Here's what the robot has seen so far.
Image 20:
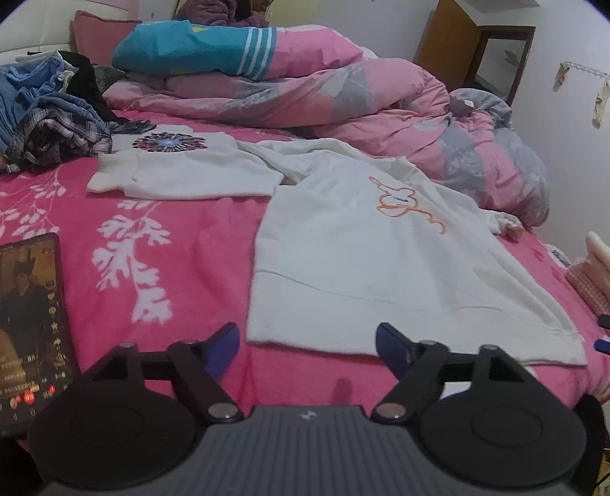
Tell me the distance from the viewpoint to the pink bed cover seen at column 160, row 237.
About 22.0 centimetres.
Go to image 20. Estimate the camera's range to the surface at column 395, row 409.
About 6.1 centimetres.
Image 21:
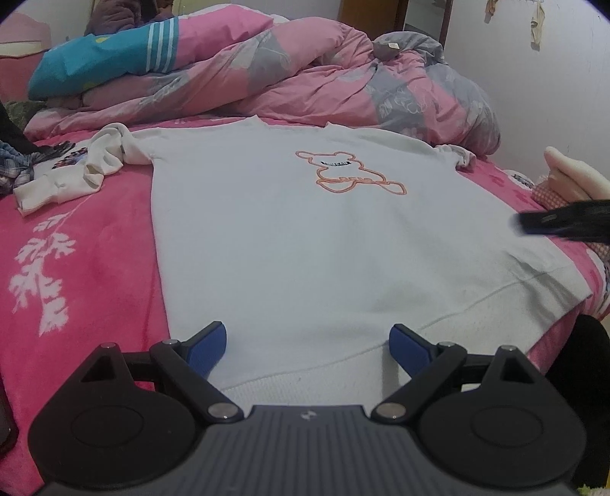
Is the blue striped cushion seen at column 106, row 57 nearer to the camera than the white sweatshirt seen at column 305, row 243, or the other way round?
The white sweatshirt.
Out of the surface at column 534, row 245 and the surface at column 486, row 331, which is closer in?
The surface at column 486, row 331.
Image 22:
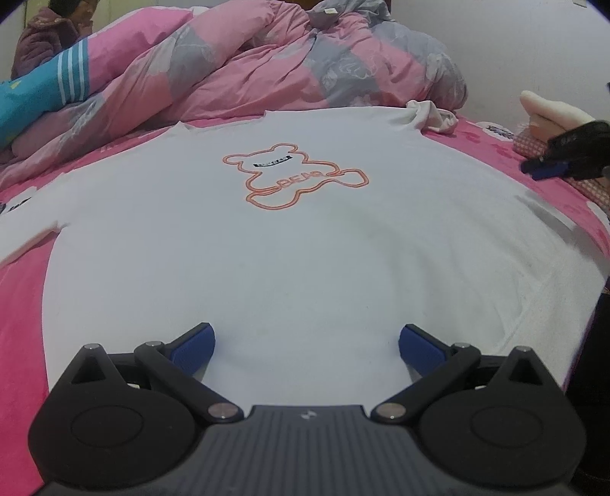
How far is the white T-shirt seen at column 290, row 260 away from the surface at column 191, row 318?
About 7.5 centimetres.
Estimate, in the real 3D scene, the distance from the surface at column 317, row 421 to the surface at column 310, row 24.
About 96.6 centimetres.
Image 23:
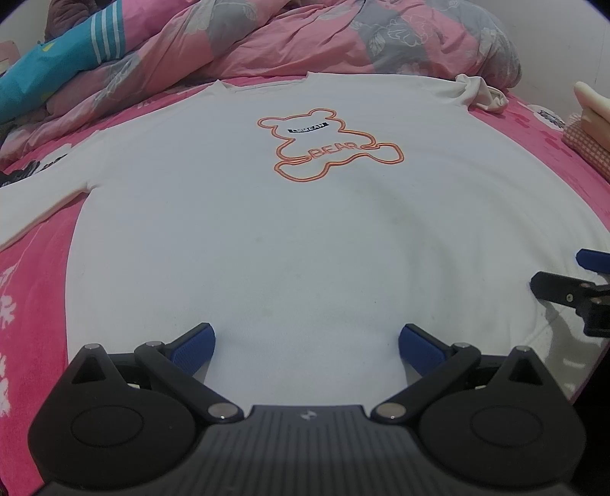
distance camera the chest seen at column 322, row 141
About 28.3 centimetres.
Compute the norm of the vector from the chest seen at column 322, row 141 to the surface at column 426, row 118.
About 17.8 centimetres.
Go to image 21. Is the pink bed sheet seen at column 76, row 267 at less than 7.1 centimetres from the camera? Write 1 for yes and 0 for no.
0
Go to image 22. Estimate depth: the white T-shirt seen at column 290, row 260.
About 19.0 centimetres.
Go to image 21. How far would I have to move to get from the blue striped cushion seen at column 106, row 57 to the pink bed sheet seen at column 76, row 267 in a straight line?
About 59.9 centimetres.
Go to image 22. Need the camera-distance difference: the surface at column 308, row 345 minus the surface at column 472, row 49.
About -86.3 centimetres.
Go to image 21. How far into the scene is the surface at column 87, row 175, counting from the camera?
About 25.4 centimetres.
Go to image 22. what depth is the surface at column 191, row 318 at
About 15.1 centimetres.
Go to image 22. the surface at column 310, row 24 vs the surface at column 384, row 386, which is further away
The surface at column 310, row 24.
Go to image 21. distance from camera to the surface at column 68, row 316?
About 12.7 centimetres.
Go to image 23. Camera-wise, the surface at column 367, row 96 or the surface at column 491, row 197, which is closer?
The surface at column 491, row 197.
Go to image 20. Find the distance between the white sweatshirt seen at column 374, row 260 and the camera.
About 29.3 centimetres.
